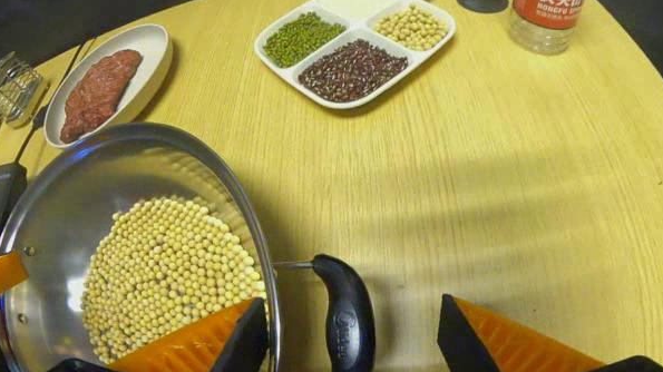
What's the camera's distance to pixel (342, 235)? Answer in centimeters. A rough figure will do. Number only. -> 23
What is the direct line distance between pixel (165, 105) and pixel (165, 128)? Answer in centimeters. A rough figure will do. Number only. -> 16
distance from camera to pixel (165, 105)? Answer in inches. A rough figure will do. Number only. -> 13
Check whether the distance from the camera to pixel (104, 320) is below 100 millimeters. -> No
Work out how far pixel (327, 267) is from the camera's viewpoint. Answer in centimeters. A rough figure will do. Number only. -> 15
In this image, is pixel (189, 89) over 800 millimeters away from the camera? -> No
